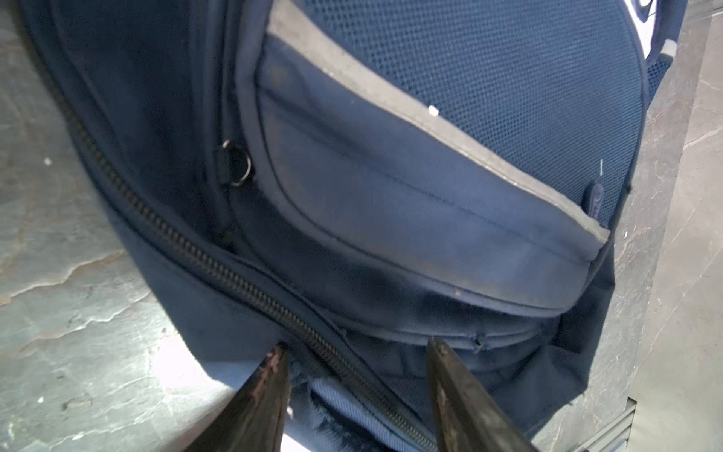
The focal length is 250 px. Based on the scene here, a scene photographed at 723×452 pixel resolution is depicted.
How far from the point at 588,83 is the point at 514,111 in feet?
0.248

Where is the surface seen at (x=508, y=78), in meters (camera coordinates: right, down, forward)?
(0.067, -0.058, 0.114)

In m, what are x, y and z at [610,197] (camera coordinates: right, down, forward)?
(0.183, -0.012, 0.184)

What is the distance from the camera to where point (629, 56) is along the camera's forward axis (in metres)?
0.165

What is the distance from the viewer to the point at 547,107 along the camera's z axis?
0.133 meters

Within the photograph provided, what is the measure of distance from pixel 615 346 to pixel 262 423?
23.47 inches

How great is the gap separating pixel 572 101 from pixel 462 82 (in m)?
0.094

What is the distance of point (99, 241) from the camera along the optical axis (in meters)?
0.105

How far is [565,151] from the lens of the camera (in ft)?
0.477

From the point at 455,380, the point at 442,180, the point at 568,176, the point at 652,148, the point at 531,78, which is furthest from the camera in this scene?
the point at 652,148

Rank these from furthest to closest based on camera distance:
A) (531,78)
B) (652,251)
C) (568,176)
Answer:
1. (652,251)
2. (568,176)
3. (531,78)

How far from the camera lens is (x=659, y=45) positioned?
0.597 ft

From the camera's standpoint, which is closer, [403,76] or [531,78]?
[403,76]

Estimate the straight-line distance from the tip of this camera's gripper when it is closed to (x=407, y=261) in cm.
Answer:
4.1

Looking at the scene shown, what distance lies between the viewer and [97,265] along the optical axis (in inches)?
4.17

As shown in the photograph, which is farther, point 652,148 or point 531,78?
point 652,148

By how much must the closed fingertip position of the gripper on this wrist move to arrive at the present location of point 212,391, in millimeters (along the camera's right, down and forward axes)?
(-77, 36, 39)

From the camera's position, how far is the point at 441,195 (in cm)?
10.4

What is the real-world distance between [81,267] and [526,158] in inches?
8.07

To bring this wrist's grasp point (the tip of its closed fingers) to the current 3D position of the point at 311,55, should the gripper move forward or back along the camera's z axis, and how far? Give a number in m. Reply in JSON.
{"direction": "back", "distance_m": 0.026}

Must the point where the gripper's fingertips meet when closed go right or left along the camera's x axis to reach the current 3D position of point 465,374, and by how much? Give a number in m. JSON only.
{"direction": "right", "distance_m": 0.031}

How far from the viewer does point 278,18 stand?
0.209 feet

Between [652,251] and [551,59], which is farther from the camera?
[652,251]

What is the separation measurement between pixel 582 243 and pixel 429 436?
0.147 meters

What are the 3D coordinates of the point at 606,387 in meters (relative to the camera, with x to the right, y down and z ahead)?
(0.419, 0.274, 0.430)

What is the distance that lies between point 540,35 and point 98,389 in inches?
9.96

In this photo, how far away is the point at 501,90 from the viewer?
11.3 centimetres
